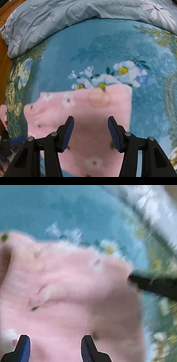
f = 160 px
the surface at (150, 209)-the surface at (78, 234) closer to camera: the surface at (78, 234)
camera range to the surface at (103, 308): 22.9 centimeters
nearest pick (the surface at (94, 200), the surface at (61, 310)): the surface at (61, 310)
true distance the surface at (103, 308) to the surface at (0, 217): 21.5 centimeters
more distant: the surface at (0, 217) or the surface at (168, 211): the surface at (168, 211)
